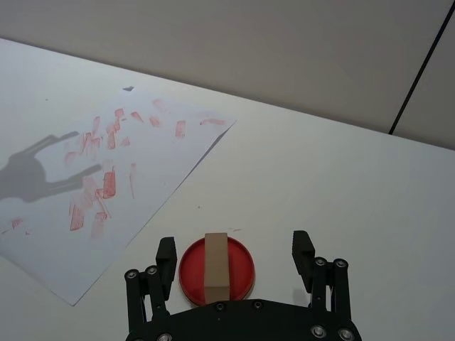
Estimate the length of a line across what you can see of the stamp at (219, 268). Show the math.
True size ~ 1.8 cm
Edge pixels: (204, 268), (229, 268)
Size in the image = 229 - 204 = 25 px
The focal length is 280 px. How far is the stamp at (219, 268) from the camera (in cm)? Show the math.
Distance from the camera = focal length * true size / size in the image = 280 * 1.8 / 25 = 20.2 cm
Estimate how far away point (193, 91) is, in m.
0.467
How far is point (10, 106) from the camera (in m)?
0.443
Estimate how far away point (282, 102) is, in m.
0.433
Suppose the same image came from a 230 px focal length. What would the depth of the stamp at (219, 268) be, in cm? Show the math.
Distance from the camera = focal length * true size / size in the image = 230 * 1.8 / 25 = 16.6 cm
